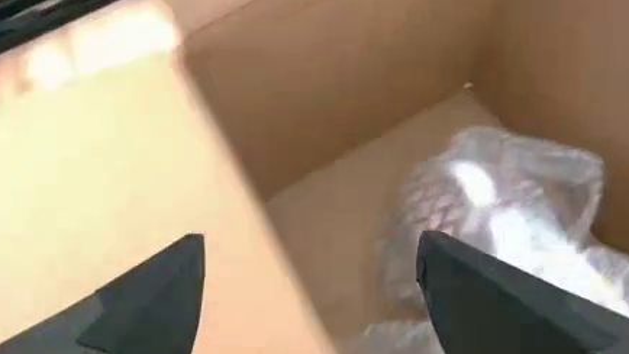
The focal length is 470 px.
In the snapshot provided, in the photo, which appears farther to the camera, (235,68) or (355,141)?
(355,141)

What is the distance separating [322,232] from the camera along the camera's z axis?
0.467 m

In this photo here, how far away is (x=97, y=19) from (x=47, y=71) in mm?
96

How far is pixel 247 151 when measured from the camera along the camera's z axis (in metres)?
0.376

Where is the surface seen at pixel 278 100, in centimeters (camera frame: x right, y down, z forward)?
(-2.6, -5.5, 33.7)

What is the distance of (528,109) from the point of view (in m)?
0.449

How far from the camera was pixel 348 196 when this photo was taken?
0.480m

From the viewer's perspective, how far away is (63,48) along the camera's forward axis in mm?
583

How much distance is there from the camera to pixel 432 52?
40.4 cm

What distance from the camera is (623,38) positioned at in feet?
1.064

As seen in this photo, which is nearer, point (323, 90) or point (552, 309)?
point (552, 309)

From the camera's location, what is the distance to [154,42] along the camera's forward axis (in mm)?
577

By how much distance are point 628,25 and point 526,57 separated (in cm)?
9.9

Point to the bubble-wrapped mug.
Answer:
(497, 219)

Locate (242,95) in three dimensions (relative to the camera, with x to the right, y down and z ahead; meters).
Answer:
(-0.048, -0.054, 0.305)

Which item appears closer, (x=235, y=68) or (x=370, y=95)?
(x=235, y=68)

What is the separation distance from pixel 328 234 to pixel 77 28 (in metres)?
0.435

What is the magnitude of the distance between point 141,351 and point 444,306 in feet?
0.198
